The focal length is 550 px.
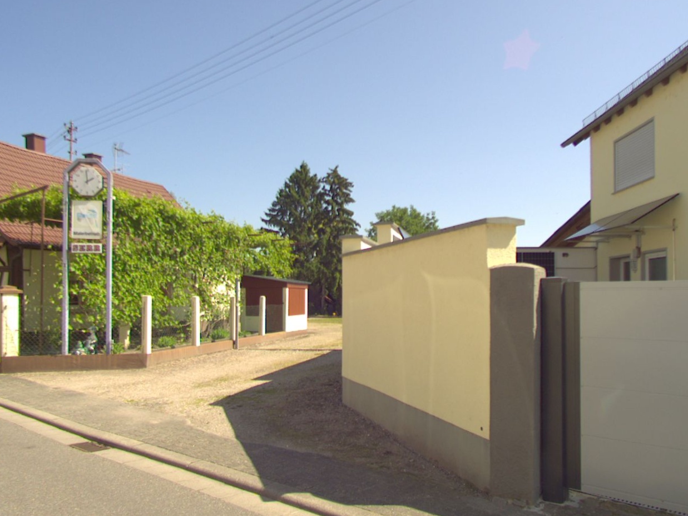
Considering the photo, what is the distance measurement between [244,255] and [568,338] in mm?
17013

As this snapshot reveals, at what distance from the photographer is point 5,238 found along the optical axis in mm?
16049

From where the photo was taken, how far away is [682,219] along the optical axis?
36.9 feet

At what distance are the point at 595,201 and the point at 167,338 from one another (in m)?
13.2

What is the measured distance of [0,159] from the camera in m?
19.3

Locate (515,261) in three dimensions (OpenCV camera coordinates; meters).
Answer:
(1.27, 0.03, 4.19)

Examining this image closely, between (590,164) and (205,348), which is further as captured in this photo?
(590,164)

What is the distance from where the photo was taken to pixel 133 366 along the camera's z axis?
37.3 ft

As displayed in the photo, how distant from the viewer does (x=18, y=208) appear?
1423 cm

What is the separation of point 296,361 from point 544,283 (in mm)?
9217

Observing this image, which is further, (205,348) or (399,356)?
(205,348)

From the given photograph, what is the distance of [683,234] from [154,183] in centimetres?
2370

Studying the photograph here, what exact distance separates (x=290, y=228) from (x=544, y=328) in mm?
57883

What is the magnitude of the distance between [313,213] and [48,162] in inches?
1670

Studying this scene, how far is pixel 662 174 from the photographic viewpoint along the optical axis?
39.3 ft

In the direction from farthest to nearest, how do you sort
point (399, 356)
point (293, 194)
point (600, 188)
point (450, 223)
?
point (293, 194), point (600, 188), point (399, 356), point (450, 223)

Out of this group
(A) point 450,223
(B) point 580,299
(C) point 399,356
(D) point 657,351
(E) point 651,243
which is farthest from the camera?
(E) point 651,243

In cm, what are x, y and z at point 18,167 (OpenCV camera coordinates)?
(-1182, -321, 1988)

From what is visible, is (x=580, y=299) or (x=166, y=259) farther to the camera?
(x=166, y=259)

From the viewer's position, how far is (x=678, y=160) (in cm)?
1137

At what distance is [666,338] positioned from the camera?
373 centimetres

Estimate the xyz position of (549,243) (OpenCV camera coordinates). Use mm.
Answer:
(7732, -520, 21244)

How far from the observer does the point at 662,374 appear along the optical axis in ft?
12.2
